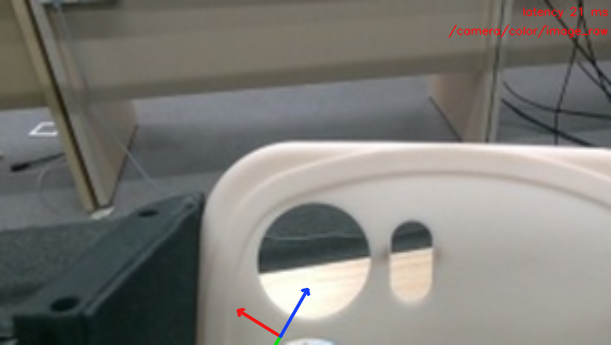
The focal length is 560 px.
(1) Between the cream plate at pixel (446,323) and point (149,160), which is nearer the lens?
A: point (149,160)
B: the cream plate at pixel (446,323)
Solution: B
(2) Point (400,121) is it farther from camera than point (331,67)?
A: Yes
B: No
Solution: A
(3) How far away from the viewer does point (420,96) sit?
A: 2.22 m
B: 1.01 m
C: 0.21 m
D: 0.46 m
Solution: A
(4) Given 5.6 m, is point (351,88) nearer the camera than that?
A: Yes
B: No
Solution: A
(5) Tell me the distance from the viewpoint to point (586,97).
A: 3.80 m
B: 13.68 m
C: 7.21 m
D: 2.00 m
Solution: D
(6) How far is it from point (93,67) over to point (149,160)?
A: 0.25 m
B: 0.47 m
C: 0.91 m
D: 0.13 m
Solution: B
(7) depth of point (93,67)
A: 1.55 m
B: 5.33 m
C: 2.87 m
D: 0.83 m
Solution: A
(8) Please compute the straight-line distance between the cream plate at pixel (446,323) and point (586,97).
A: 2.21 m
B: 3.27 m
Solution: A
